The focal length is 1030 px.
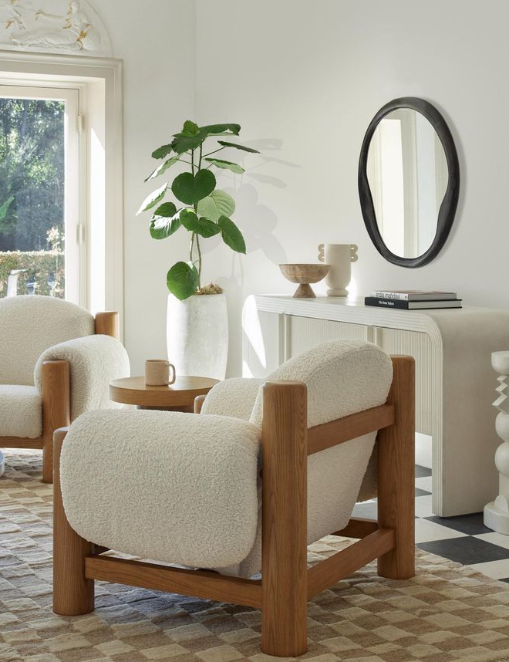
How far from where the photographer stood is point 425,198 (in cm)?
463

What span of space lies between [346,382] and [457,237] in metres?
2.01

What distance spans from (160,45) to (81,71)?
0.57 metres

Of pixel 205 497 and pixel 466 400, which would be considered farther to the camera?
pixel 466 400

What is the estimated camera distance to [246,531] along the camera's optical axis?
2374 mm

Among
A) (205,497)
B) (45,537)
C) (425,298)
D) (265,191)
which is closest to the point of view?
(205,497)

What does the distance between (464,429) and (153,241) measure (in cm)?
331

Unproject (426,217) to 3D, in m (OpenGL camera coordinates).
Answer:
(0.77, 0.51, -4.63)

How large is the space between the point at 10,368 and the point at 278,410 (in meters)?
2.56

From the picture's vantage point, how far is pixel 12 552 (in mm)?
3228

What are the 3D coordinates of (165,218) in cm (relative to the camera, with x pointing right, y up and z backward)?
(-52, 66, -607)

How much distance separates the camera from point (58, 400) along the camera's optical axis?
162 inches

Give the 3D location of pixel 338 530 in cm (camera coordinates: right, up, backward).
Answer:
(23, -56, -293)

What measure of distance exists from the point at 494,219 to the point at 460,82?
63cm

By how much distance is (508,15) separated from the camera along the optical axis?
163 inches

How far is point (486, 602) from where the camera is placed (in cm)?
285

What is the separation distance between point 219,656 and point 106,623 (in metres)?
0.35

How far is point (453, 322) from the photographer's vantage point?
3.82 meters

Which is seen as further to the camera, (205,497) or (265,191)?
(265,191)

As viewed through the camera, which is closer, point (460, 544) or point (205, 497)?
point (205, 497)

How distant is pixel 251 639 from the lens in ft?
8.34

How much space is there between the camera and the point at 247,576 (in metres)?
2.52

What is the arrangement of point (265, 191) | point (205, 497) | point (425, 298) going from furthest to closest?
1. point (265, 191)
2. point (425, 298)
3. point (205, 497)
